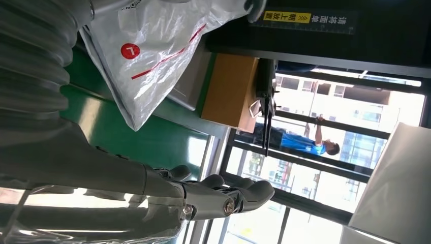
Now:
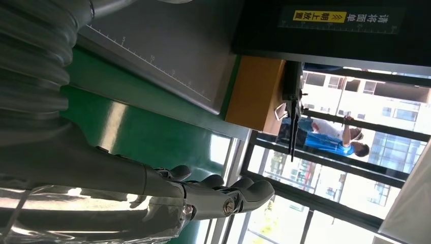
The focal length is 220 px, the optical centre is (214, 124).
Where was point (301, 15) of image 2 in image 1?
[270, 15]
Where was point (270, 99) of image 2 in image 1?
[244, 96]
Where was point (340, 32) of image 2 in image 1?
[306, 32]
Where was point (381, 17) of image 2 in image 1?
[340, 19]
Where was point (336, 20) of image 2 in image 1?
[302, 20]
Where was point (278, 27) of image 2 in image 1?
[250, 26]
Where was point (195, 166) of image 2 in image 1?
hidden
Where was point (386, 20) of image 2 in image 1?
[344, 22]
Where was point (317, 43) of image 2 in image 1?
[286, 41]
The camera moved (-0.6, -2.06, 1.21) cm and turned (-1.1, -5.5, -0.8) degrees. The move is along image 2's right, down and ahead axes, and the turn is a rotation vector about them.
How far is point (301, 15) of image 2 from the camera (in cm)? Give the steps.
Match in image 1: (270, 15)
Lens distortion: small
With the camera's turn undone = (270, 15) rotated by (1.1, 5.5, 0.8) degrees = (295, 7)
Shift in y = 7 - 15 = -8 px, too small to triangulate
Depth by eye ≈ 43.6 cm
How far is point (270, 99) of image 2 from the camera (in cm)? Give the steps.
Match in image 1: (244, 96)
Lens distortion: small
With the camera's turn undone = (244, 96) rotated by (1.1, 5.5, 0.8) degrees = (266, 92)
Shift in y = 92 - 99 = -7 px, too small to triangulate
Depth by eye ≈ 58.8 cm
